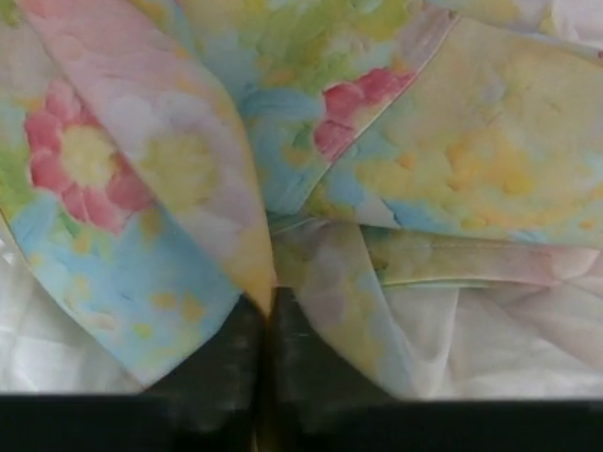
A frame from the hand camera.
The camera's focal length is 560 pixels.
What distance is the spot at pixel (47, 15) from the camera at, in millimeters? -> 146mm.
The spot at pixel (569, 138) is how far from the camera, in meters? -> 0.152m.
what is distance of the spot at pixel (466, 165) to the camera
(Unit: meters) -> 0.163m.
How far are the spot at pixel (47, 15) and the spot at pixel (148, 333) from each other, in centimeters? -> 9.5cm.
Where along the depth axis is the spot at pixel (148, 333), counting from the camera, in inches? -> 6.7in.
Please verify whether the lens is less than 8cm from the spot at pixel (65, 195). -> No.
